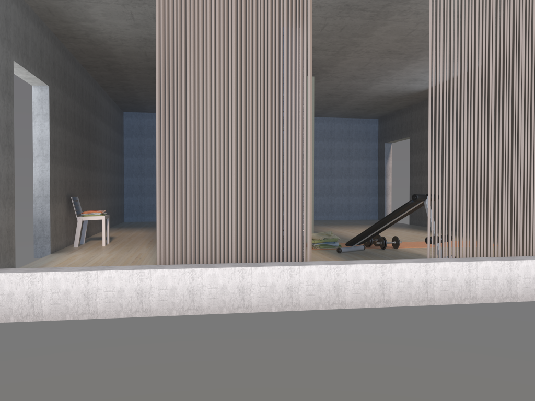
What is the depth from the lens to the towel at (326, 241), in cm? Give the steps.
Edges: (311, 241), (338, 240)
True size across the view ≈ 35.9 cm
Size in pixels = √((338 − 311)² + (241 − 240)²) = 27 px
Focal length ≈ 460 px
Depth = focal length × true size / size in pixels = 460 × 35.9 / 27 = 611.6 cm
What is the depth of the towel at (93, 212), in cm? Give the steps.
Edges: (81, 213), (105, 212)
True size across the view ≈ 35.7 cm
Size in pixels = √((105 − 81)² + (213 − 212)²) = 24 px
Depth = focal length × true size / size in pixels = 460 × 35.7 / 24 = 684.2 cm
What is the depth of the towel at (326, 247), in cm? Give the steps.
Edges: (312, 247), (340, 246)
True size across the view ≈ 39.2 cm
Size in pixels = √((340 − 312)² + (247 − 246)²) = 28 px
Depth = focal length × true size / size in pixels = 460 × 39.2 / 28 = 644.0 cm
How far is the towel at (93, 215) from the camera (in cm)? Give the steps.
Edges: (81, 216), (107, 214)
True size across the view ≈ 36.6 cm
Size in pixels = √((107 − 81)² + (216 − 214)²) = 26 px
Depth = focal length × true size / size in pixels = 460 × 36.6 / 26 = 647.5 cm
